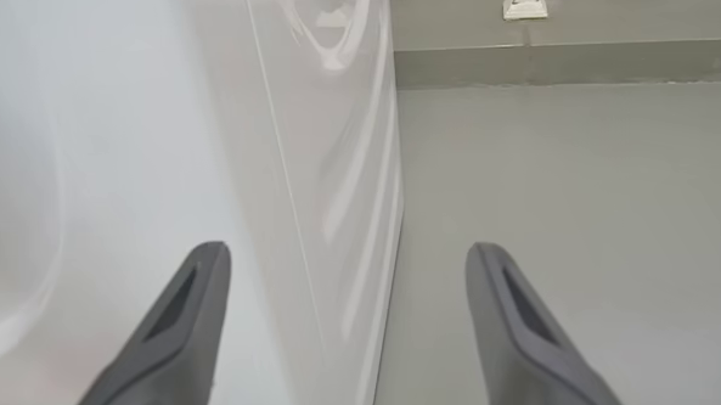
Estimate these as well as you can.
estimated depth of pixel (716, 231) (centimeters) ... 76.3
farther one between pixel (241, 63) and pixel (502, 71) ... pixel (502, 71)
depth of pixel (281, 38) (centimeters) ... 28.8
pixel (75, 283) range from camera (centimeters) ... 28.9
